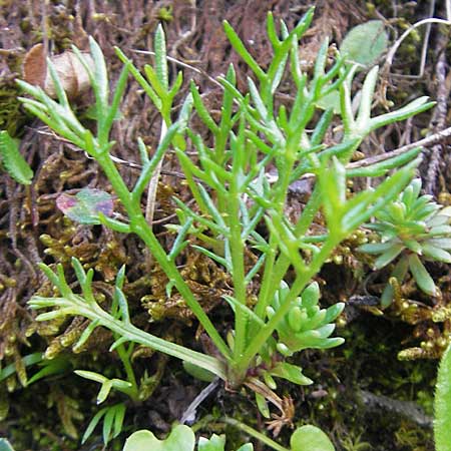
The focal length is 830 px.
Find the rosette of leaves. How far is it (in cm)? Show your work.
Pixel: (305, 322)
Endpoints: (274, 298), (339, 345)
Apparent span = √((339 - 274)² + (345 - 298)²) = 80 px
Actual span ≈ 1.5 cm
Distance = focal length · actual span / apparent span = 830 · 1.5 / 80 = 15.6 cm
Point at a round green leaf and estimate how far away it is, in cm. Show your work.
Pixel: (365, 43)
Endpoints: (346, 57), (384, 27)
Apparent span = √((384 - 346)² + (57 - 27)²) = 48 px
Actual span ≈ 1.3 cm
Distance = focal length · actual span / apparent span = 830 · 1.3 / 48 = 22.5 cm
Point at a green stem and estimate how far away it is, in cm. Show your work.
Pixel: (159, 252)
Endpoints: (99, 155), (228, 358)
Apparent span = √((228 - 99)² + (358 - 155)²) = 241 px
Actual span ≈ 4.4 cm
Distance = focal length · actual span / apparent span = 830 · 4.4 / 241 = 15.2 cm
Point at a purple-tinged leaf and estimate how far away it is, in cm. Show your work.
Pixel: (86, 205)
Endpoints: (57, 205), (112, 204)
Apparent span = √((112 - 57)² + (205 - 204)²) = 55 px
Actual span ≈ 1.2 cm
Distance = focal length · actual span / apparent span = 830 · 1.2 / 55 = 18.1 cm
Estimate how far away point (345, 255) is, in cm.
18.3
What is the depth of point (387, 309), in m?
0.186
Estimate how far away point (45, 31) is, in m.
0.210
